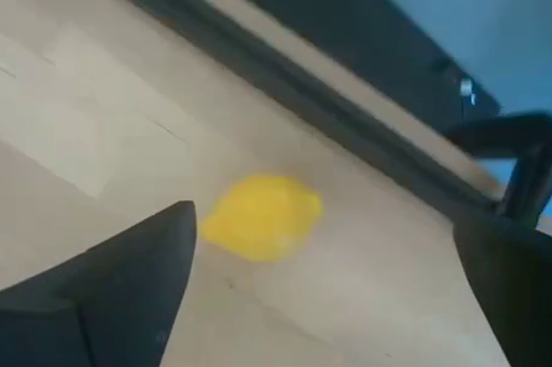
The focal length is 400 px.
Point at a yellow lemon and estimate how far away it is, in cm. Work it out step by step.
Pixel: (263, 216)
Endpoints: (238, 255), (289, 176)
Size in the image = sqrt((289 - 238)^2 + (255 - 176)^2) = 94 px
Actual size ≈ 5.3 cm
Distance = focal length * actual size / size in the image = 400 * 5.3 / 94 = 22.6 cm
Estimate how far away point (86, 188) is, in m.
0.219
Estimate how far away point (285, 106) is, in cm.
22.8
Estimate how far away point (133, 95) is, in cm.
22.1
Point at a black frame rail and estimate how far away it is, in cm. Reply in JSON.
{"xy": [306, 99], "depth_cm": 22.0}
